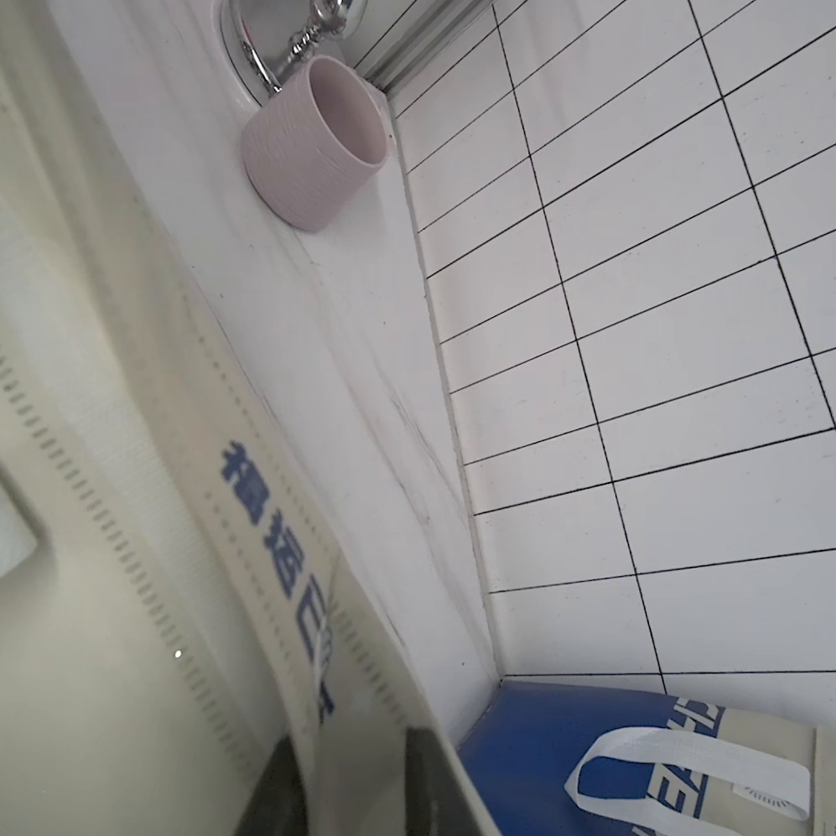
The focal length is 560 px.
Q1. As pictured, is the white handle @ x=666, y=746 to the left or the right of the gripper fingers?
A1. right

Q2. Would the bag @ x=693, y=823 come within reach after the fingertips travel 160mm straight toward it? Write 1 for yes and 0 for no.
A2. 0

